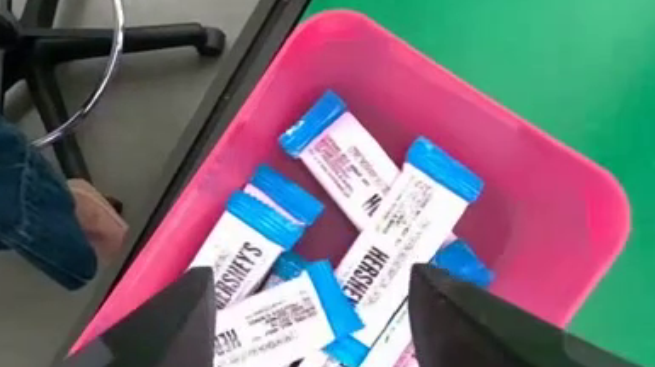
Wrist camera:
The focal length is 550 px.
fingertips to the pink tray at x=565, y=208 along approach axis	88 mm
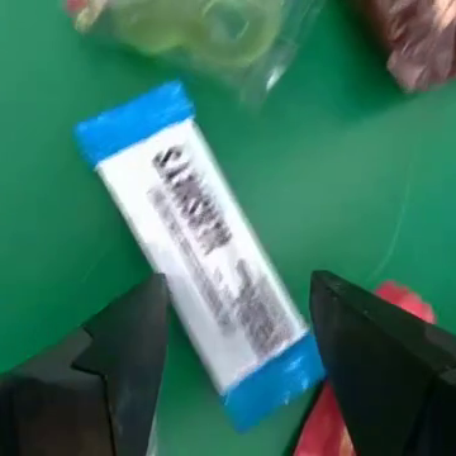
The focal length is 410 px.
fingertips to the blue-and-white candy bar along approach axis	8 mm
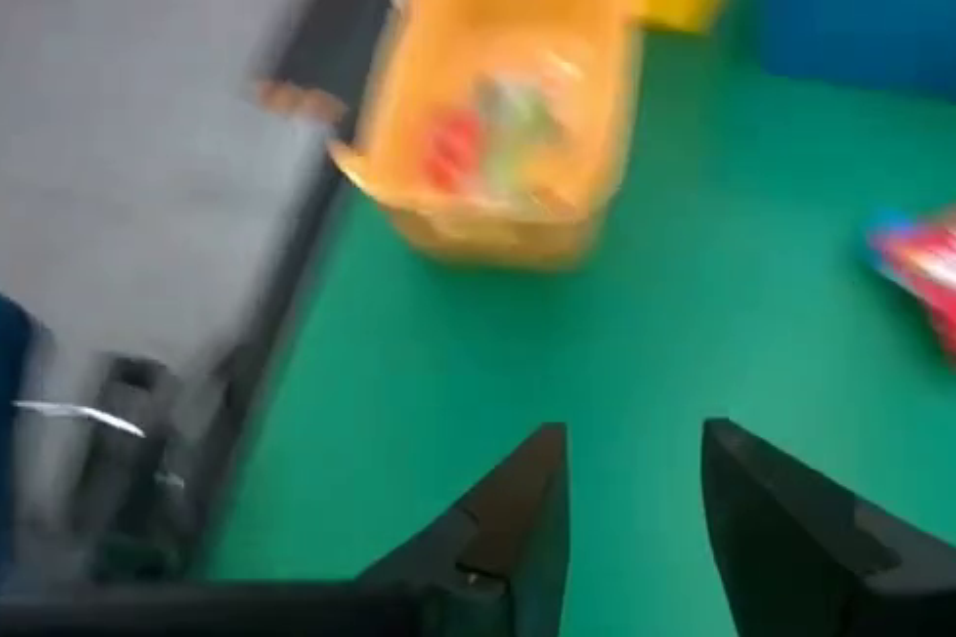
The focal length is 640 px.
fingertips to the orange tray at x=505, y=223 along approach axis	153 mm
